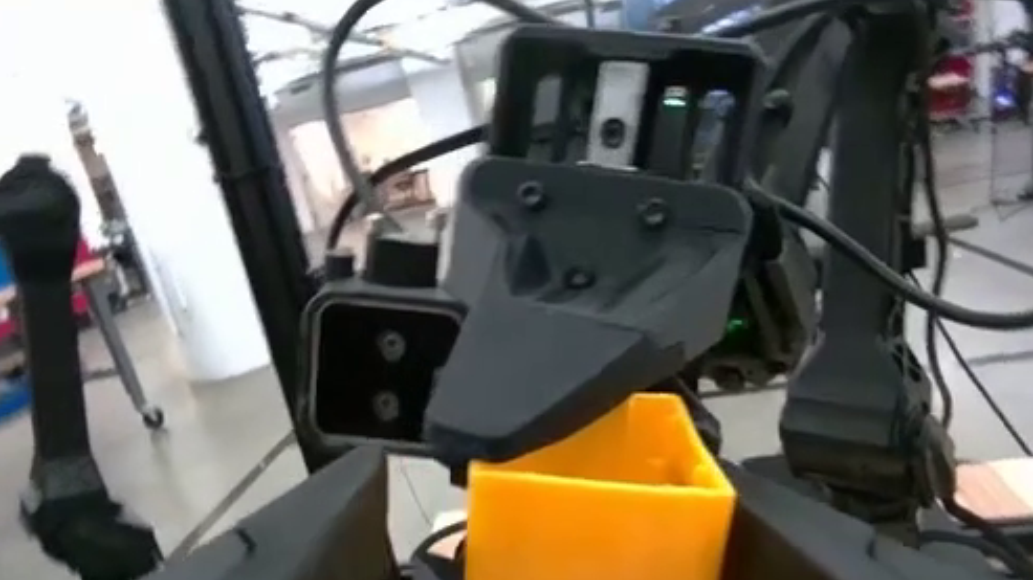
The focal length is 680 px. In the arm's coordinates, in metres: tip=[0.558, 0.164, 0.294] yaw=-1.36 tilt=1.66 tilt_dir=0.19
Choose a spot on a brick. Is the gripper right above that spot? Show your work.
Brick: pixel (598, 555)
Spot straight below the gripper: (533, 471)
Gap right in the image ~ 0.006 m
Gap up in the image ~ -0.025 m
Image right, in the arm's axes = (cos(yaw), sin(yaw)) = (cos(-1.36), sin(-1.36)) = (0.209, -0.978)
Image up, in the arm's axes = (-sin(yaw), cos(yaw)) = (0.978, 0.209)
Move = gap right * image right + gap up * image up = 0.006 * (0.209, -0.978) + (-0.025) * (0.978, 0.209) = (-0.023, -0.011) m
Target = tip + move = (0.558, 0.164) + (-0.023, -0.011) = (0.535, 0.153) m
Distance to move = sqrt((-0.023)**2 + (-0.011)**2) = 0.025 m
Lined up (within 0.02 m)? 0.025 >= 0.02, so no
